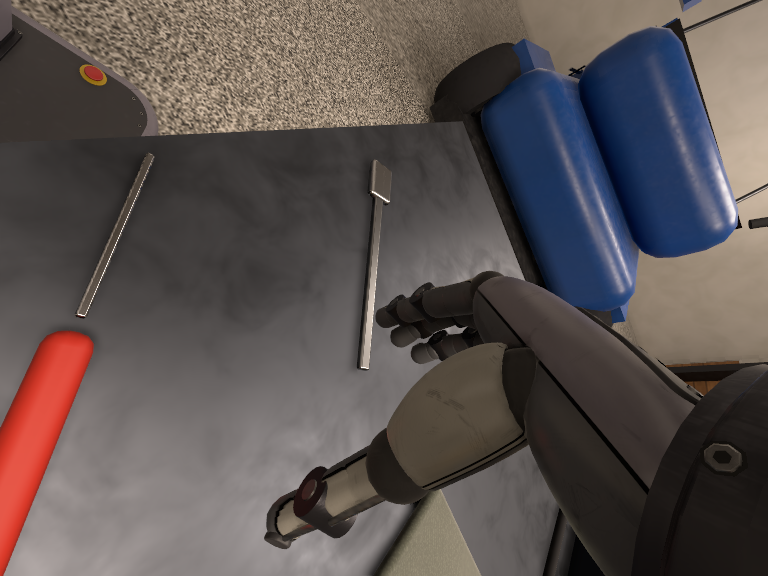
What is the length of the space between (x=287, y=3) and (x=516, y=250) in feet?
6.09

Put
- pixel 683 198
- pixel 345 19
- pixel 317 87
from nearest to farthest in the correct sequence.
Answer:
pixel 317 87
pixel 345 19
pixel 683 198

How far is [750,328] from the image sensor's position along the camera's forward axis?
478.8 centimetres

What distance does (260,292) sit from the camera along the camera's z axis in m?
0.31

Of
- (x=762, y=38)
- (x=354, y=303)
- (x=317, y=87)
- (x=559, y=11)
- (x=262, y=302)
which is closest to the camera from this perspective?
(x=262, y=302)

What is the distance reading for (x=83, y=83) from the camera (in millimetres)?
770

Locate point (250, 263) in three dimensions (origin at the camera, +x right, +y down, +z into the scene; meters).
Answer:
(-0.117, -0.022, 0.305)

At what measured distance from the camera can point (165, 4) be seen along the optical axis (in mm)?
1209

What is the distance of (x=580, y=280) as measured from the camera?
7.177 feet

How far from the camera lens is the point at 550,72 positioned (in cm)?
196.4

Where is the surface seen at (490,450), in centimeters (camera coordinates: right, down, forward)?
(2.3, 3.5, 7.5)

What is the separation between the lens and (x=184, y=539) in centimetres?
22.9

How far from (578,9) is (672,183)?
406.0cm

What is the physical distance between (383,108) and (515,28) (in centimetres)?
393.4

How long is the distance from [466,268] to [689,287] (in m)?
6.17

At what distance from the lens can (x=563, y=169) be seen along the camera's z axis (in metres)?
2.02

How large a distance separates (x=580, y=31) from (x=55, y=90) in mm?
6006

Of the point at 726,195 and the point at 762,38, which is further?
the point at 762,38

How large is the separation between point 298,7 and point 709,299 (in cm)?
618.3

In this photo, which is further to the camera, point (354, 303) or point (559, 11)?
point (559, 11)

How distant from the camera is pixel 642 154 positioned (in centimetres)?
212.6

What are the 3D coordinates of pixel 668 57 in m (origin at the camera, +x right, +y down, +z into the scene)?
(1.587, -1.286, 1.939)

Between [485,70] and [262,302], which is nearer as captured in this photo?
[262,302]
